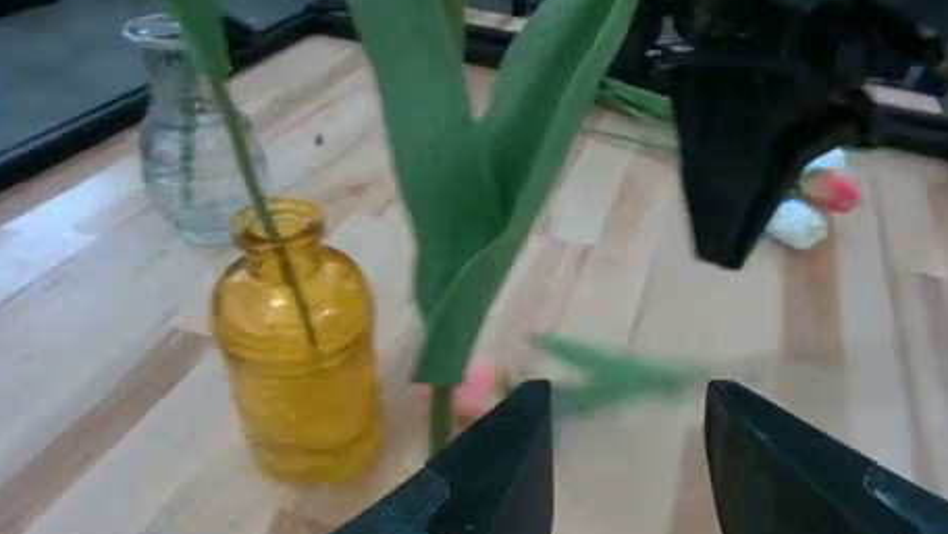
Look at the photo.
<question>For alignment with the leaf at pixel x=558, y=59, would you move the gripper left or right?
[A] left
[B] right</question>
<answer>A</answer>
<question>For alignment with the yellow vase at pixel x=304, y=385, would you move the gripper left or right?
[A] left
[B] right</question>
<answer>A</answer>
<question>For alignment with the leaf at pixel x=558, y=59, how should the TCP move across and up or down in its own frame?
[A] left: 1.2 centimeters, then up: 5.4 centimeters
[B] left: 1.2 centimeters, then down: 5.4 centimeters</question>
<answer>A</answer>
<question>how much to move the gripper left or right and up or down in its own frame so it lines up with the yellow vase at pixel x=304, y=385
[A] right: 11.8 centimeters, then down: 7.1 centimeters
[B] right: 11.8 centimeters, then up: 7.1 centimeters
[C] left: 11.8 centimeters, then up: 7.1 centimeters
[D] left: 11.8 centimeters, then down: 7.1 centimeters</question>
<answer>D</answer>
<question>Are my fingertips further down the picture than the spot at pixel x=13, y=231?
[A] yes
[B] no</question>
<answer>A</answer>
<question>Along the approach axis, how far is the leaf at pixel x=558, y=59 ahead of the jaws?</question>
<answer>2.1 centimeters</answer>
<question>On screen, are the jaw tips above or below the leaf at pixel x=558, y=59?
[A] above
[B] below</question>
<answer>B</answer>
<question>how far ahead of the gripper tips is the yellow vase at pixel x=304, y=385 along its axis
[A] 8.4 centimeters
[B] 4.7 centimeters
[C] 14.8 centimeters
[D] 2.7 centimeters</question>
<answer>C</answer>
